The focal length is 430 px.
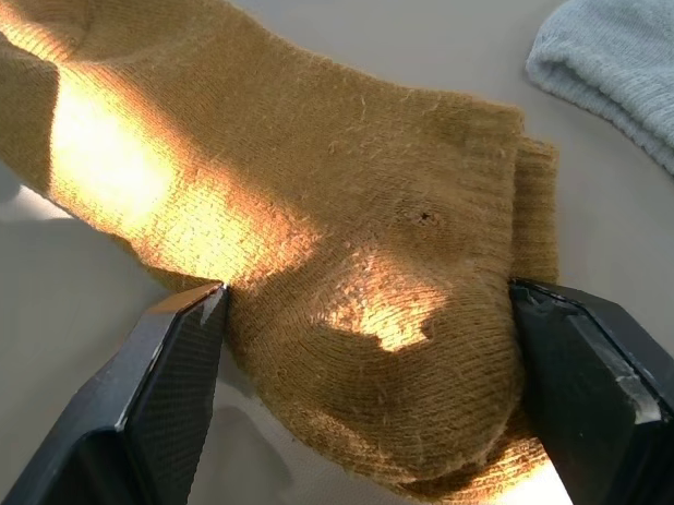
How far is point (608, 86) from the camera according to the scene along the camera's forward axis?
5.51 inches

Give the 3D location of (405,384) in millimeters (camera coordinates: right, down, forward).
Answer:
(12, 24, 77)

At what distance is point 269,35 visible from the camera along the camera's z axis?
0.129 m

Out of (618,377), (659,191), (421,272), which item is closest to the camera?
(618,377)

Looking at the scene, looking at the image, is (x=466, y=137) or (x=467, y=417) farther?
(x=466, y=137)

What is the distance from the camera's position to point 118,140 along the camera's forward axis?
0.108m

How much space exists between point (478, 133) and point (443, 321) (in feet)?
0.166

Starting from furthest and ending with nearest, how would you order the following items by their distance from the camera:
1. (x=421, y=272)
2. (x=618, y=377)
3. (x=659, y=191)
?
(x=659, y=191) > (x=421, y=272) > (x=618, y=377)

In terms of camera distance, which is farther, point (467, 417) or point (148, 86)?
point (148, 86)

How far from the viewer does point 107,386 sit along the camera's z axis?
6.2 cm

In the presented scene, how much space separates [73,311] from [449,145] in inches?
4.40

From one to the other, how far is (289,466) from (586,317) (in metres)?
0.071

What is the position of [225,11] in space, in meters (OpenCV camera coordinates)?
(-0.034, -0.074, 0.130)

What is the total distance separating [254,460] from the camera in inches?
3.97

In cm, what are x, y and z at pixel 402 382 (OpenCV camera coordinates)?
(1.2, 2.3, 7.7)

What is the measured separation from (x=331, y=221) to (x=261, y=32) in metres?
0.070

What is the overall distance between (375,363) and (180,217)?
60 millimetres

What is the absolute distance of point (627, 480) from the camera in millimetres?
61

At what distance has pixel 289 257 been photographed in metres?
0.097

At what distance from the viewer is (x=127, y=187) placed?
4.27 inches

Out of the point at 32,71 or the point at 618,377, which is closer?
the point at 618,377

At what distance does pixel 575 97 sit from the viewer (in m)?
0.147

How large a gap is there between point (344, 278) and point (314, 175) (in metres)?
0.031
